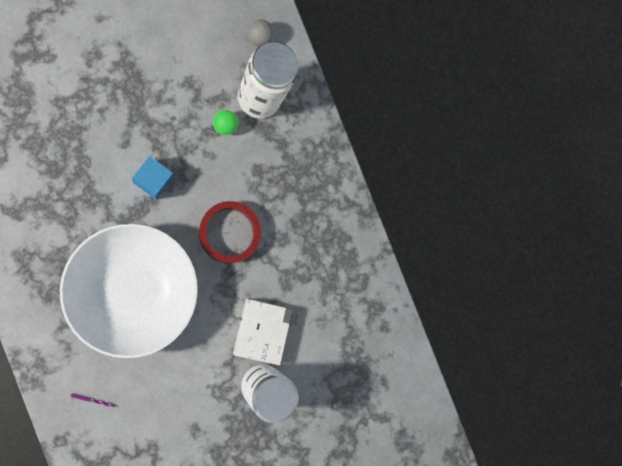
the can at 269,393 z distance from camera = 81 cm
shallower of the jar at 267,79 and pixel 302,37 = the jar at 267,79
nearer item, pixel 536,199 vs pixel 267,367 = pixel 267,367
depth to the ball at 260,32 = 94 cm
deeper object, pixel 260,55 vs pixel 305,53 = pixel 305,53
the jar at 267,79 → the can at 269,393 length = 44 cm
